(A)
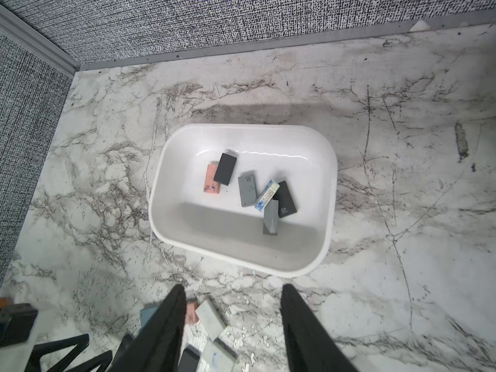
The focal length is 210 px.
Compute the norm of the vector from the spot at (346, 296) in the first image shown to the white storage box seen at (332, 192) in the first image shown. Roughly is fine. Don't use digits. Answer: Thirteen centimetres.
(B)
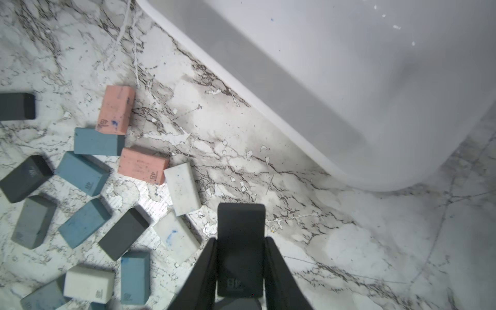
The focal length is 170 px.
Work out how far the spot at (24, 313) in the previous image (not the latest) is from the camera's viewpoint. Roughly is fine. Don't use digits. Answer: Twenty-two centimetres.
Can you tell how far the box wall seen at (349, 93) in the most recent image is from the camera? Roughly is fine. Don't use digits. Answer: Seventeen centimetres.
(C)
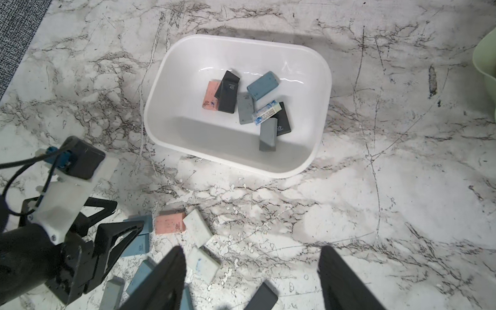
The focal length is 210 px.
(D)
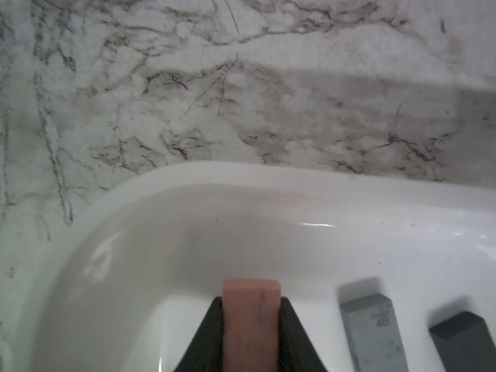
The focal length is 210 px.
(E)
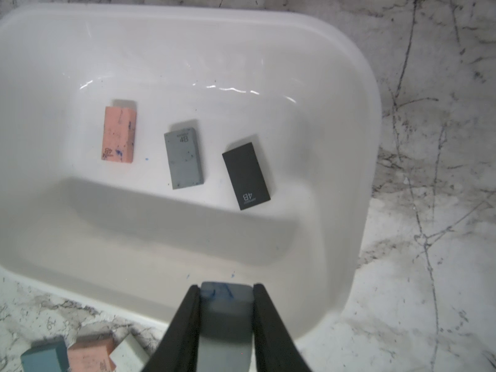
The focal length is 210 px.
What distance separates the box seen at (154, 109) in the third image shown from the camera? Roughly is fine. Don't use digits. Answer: Thirty-two centimetres.
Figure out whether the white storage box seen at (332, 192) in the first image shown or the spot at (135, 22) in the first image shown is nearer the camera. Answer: The white storage box seen at (332, 192) in the first image shown.
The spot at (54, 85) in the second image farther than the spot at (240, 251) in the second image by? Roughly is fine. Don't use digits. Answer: Ten centimetres.
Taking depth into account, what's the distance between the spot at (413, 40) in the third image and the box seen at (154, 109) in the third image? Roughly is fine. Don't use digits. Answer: Forty centimetres.
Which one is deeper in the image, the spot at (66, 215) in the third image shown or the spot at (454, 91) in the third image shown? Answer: The spot at (454, 91) in the third image shown.
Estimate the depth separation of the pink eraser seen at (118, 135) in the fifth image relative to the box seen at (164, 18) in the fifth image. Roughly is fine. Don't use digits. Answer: Six centimetres.
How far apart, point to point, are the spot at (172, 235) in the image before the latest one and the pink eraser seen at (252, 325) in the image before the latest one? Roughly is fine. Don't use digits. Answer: Six centimetres.
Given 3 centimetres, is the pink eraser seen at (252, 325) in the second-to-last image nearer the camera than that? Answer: No.
